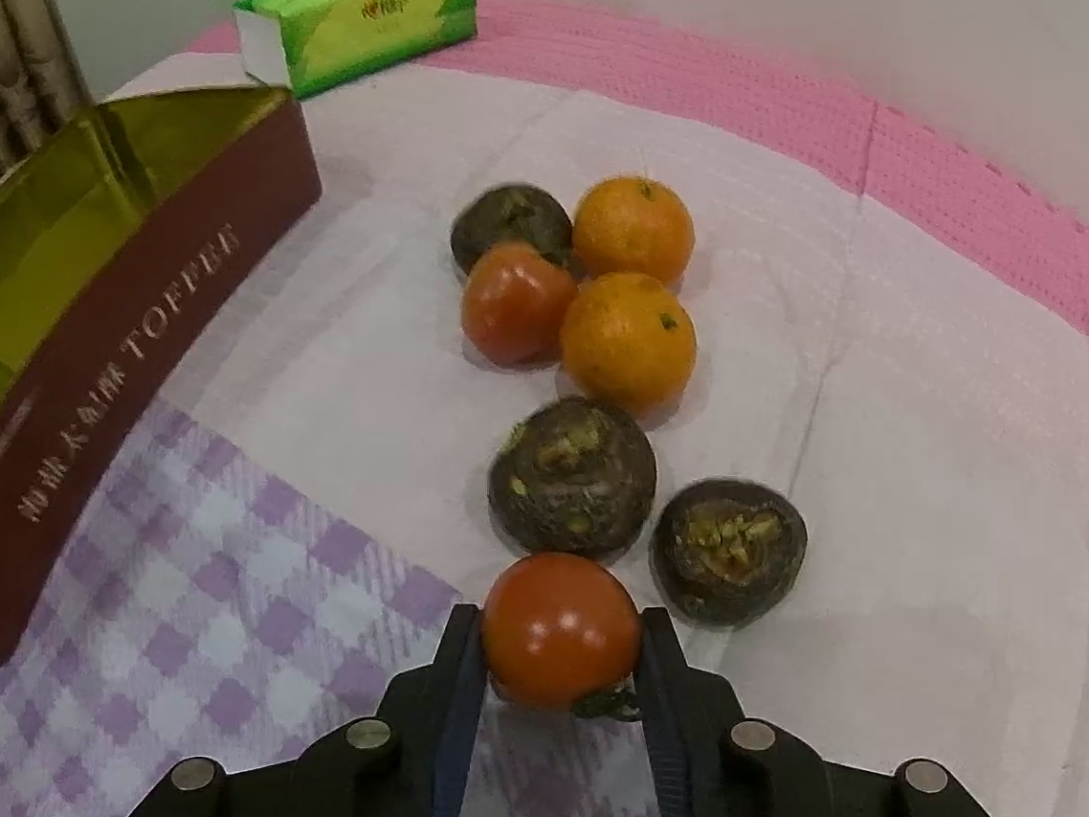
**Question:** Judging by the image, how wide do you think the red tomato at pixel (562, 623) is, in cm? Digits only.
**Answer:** 3

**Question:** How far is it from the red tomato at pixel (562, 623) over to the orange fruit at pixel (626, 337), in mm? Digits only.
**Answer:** 73

